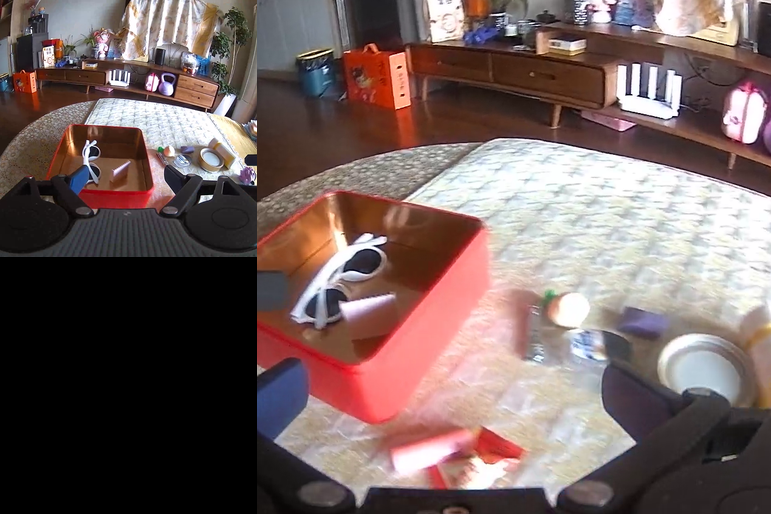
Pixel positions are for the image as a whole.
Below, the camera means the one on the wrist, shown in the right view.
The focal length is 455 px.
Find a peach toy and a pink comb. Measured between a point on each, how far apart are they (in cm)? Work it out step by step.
Peach toy: at (567, 308), depth ≈ 34.8 cm
Pink comb: at (370, 308), depth ≈ 33.8 cm
Difference across the image ≈ 15.3 cm
Depth difference = 34.8 − 33.8 = 1.0 cm
Straight-line distance = √(difference across the image² + depth difference²) = √(15.3² + 1.0²) = 15.3 cm
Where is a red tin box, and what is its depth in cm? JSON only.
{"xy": [406, 378], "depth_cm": 30.8}
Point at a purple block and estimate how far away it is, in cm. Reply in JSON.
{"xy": [643, 322], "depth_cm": 33.7}
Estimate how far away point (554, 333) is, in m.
0.354
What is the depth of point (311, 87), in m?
2.774
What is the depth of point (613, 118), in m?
1.685
